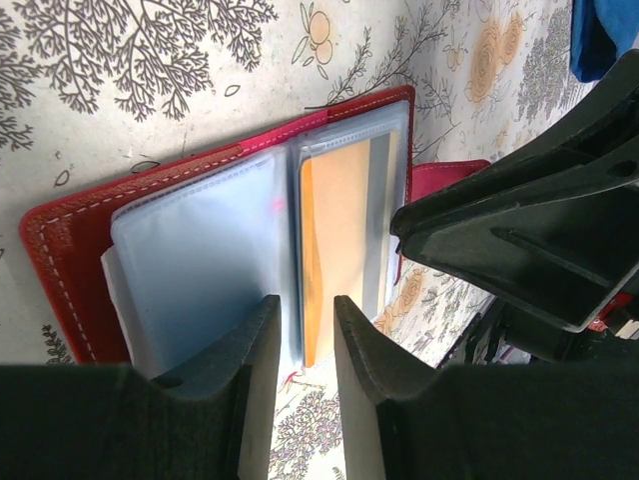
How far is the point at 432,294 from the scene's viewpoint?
0.300 meters

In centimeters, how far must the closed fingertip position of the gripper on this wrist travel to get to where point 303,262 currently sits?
1.3

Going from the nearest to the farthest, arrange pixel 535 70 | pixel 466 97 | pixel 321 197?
pixel 321 197, pixel 466 97, pixel 535 70

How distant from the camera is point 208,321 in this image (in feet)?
0.410

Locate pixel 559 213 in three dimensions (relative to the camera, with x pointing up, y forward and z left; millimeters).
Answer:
(10, 160, -89)

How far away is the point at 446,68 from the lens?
0.707ft

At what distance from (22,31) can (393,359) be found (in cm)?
9.5

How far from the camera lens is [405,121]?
178mm

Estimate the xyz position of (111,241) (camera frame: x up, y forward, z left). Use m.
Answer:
(0.000, 0.100, 0.049)

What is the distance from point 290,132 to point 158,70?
0.047 metres

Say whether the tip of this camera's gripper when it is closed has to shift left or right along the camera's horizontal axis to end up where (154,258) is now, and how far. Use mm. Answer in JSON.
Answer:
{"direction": "left", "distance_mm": 37}

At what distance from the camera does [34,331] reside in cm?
9.6

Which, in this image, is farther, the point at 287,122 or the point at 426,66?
the point at 426,66

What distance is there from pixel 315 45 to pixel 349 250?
0.076 m

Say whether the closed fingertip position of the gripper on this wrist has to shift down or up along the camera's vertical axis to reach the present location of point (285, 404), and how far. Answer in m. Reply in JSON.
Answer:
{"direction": "down", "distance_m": 0.053}

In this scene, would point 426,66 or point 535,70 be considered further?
point 535,70

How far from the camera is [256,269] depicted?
0.137 m

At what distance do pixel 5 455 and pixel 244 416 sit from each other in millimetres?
44

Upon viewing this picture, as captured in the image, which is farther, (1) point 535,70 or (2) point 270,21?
(1) point 535,70

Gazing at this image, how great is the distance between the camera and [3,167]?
0.082m

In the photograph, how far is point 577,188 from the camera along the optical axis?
0.149 meters

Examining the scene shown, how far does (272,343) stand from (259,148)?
5.7 centimetres

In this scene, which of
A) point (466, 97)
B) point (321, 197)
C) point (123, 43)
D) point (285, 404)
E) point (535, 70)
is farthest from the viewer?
point (535, 70)

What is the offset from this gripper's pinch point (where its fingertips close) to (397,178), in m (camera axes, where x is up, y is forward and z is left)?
(0.047, 0.037, -0.038)

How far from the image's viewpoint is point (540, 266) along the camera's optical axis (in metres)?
0.170

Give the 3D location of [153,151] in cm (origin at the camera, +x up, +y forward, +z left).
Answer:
(2.2, 10.6, 4.1)

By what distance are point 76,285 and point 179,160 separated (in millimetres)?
39
